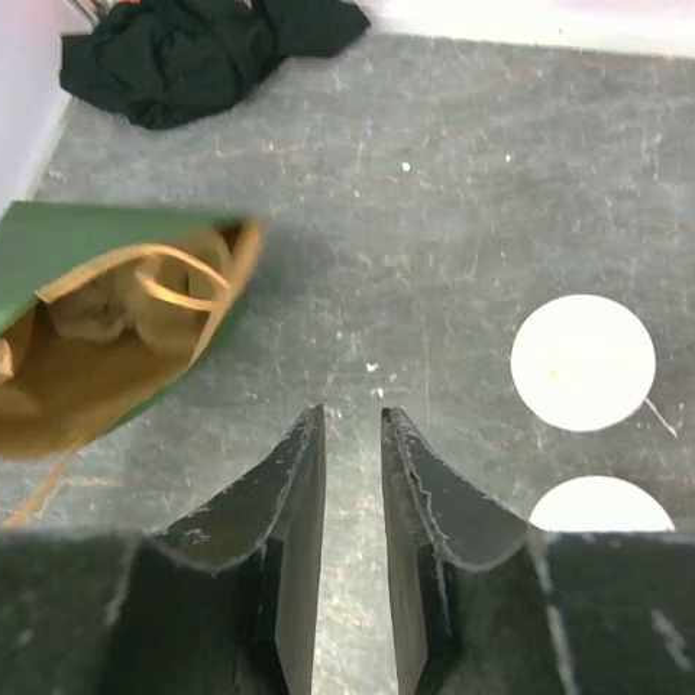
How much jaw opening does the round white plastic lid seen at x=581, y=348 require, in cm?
Roughly 8.9 centimeters
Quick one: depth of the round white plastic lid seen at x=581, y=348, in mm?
Roughly 407 millimeters
